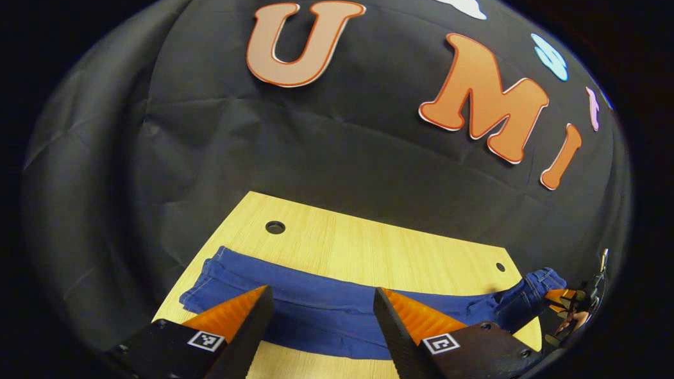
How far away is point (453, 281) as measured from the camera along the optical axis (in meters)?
0.50

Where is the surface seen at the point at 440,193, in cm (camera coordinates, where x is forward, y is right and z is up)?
(55.5, 30.6, -1.0)

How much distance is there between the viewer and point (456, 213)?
590 mm

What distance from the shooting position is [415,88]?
14.56 inches

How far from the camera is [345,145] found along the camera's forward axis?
1.643 feet

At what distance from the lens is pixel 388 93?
390mm

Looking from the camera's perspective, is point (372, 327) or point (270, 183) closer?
point (372, 327)

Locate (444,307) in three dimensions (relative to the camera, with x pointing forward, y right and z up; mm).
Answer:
(388, 281, -331)

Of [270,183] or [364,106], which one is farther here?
[270,183]

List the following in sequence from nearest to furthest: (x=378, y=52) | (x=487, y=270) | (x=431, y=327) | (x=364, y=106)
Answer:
(x=431, y=327) → (x=378, y=52) → (x=364, y=106) → (x=487, y=270)

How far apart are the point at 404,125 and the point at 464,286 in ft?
1.85

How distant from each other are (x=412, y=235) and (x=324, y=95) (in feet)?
1.89

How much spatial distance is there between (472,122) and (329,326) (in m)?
0.59

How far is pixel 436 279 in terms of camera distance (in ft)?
1.66

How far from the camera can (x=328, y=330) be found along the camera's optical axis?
12.24 inches

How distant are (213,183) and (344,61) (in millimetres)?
590

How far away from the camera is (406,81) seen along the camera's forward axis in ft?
1.19

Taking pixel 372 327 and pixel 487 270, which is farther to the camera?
pixel 487 270

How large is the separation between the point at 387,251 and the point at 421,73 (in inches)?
21.51

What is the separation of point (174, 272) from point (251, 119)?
78.8cm

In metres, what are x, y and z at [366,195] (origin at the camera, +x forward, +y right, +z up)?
(0.604, 0.088, -0.021)

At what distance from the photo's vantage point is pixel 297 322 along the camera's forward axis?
12.25 inches

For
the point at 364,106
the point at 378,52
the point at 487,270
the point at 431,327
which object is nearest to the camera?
the point at 431,327
